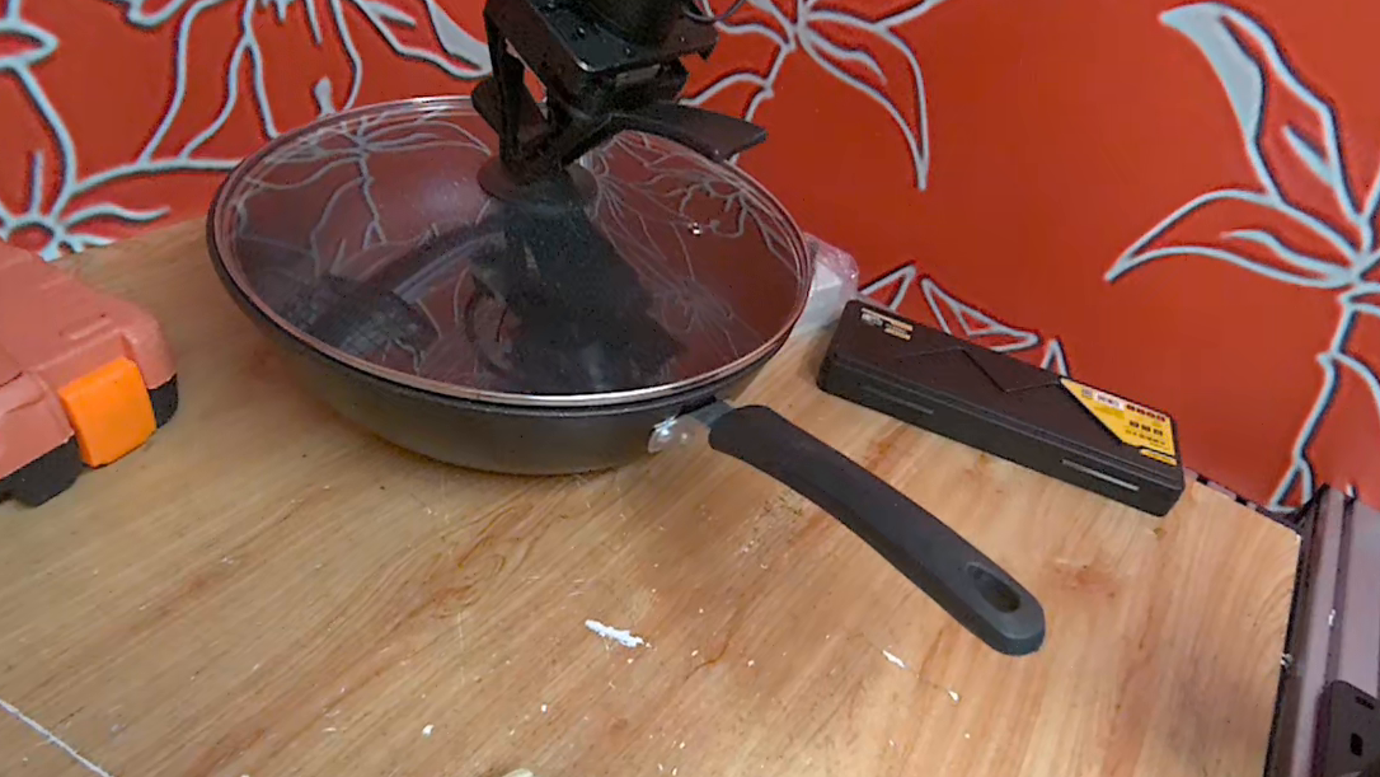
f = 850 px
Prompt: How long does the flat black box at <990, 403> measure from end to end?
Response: Around 0.25 m.

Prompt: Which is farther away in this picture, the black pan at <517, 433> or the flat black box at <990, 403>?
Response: The flat black box.

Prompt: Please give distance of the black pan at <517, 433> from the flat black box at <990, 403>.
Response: Around 0.33 m.

